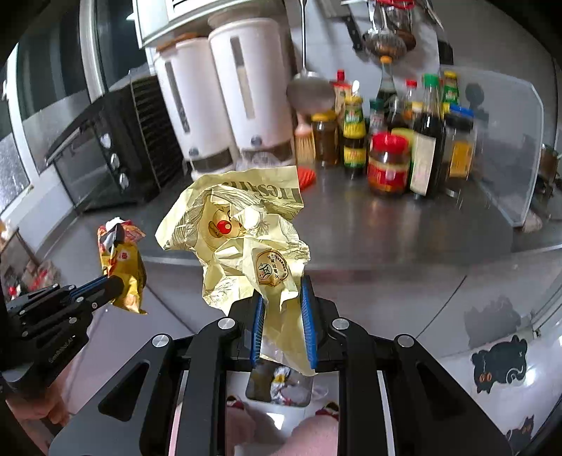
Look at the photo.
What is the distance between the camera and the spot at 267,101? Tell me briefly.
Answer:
From the lens, the spot at 267,101 is about 422mm away.
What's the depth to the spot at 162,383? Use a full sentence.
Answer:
Along the camera's viewing axis, the spot at 162,383 is 47mm out.
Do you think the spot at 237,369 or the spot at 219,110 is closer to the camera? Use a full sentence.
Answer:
Out of the spot at 237,369 and the spot at 219,110, closest to the camera is the spot at 237,369.
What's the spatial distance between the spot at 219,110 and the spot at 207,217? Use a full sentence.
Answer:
A straight line from the spot at 219,110 to the spot at 207,217 would be 461mm long.
